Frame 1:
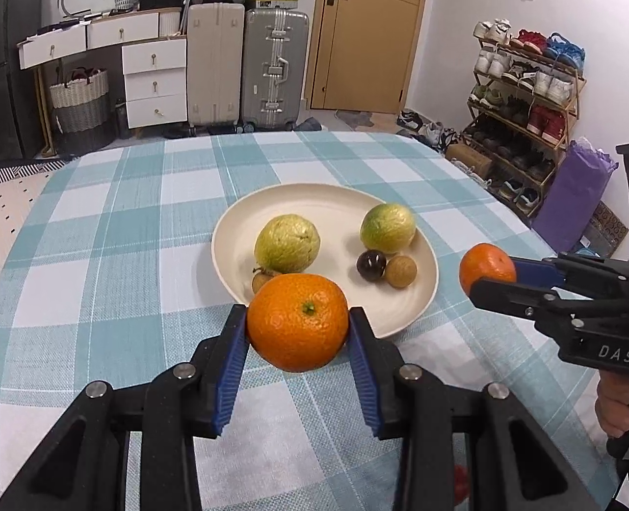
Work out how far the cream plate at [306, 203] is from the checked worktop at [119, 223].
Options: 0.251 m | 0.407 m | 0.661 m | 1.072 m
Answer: 0.251 m
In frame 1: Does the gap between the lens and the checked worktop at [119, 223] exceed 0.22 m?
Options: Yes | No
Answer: Yes
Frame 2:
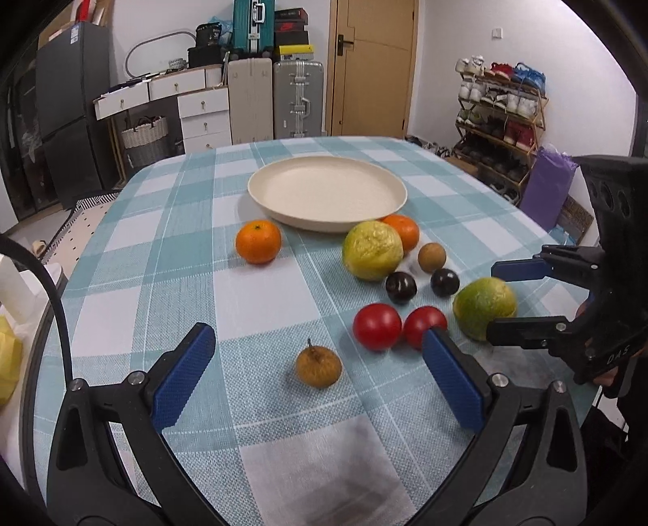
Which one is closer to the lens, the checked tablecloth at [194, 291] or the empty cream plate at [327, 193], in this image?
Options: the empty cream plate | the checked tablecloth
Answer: the checked tablecloth
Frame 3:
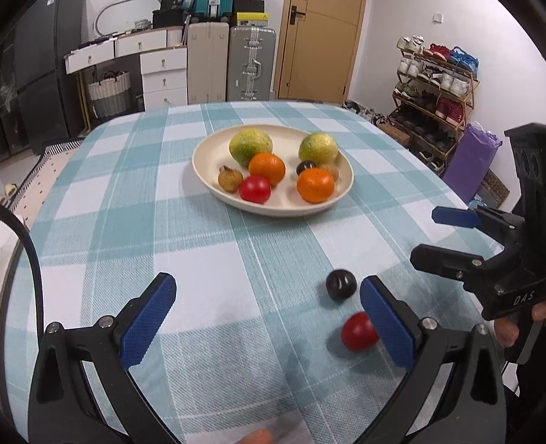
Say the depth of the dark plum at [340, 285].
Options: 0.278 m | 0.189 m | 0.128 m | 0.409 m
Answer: 0.189 m
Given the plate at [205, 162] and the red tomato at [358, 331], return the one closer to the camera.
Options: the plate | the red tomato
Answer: the red tomato
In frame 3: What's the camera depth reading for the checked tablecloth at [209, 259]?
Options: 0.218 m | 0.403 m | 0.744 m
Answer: 0.218 m
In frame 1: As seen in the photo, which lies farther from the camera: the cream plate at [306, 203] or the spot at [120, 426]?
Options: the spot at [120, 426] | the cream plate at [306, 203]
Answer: the cream plate at [306, 203]
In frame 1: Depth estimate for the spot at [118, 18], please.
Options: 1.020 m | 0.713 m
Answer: 1.020 m
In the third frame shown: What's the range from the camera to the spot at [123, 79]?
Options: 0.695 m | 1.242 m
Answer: 1.242 m
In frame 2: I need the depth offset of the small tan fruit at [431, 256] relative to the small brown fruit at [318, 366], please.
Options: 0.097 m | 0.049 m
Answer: 0.097 m
